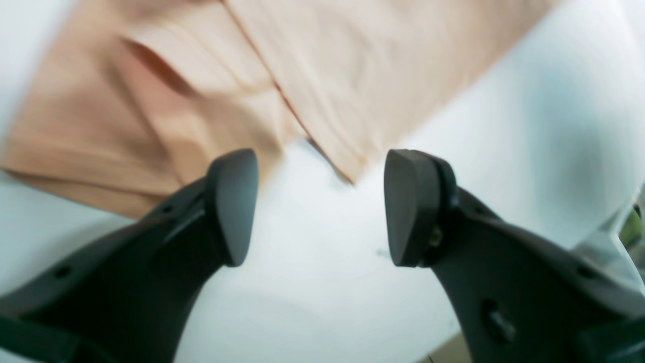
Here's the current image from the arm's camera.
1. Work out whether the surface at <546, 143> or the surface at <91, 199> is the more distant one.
The farther one is the surface at <546, 143>.
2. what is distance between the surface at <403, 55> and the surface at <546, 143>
14.7 centimeters
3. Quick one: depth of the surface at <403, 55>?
Looks like 19.4 centimeters.
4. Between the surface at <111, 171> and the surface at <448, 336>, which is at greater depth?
The surface at <448, 336> is farther.
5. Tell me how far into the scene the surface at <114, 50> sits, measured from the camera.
Maybe 15.8 centimeters.
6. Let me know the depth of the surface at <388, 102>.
Close to 19.4 centimeters.
